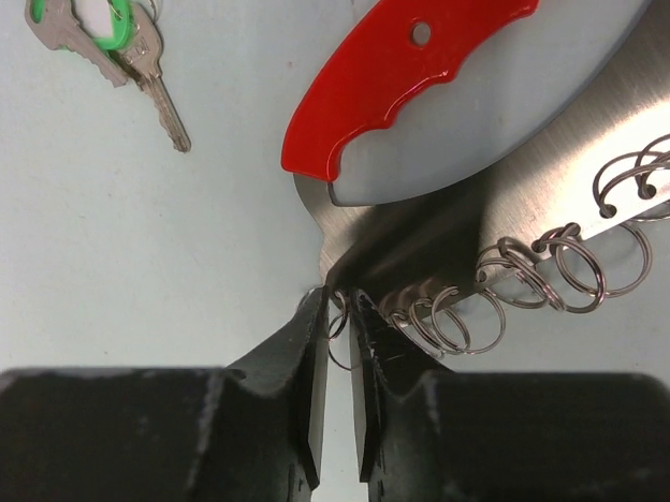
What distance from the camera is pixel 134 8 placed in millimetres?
150

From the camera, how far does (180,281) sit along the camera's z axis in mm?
189

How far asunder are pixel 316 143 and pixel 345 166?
0.51 inches

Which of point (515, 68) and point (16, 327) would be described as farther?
point (16, 327)

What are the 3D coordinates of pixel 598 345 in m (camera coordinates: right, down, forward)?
(0.084, 0.030, 0.131)

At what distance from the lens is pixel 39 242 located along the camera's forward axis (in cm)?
21.7

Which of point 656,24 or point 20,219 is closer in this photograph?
point 656,24

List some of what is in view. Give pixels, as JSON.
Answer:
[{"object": "keyring", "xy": [128, 29]}]

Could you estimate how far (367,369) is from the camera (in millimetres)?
84

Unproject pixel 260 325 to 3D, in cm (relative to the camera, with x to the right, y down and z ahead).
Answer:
(-3.2, 3.2, 18.0)

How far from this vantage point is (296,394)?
0.222 ft

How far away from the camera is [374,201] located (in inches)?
5.62

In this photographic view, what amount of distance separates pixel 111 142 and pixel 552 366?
0.19 meters

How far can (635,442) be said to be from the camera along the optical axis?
0.03 m

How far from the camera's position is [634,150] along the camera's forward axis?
0.11 meters

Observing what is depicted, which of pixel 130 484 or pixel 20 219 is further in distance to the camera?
pixel 20 219

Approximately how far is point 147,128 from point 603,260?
169mm
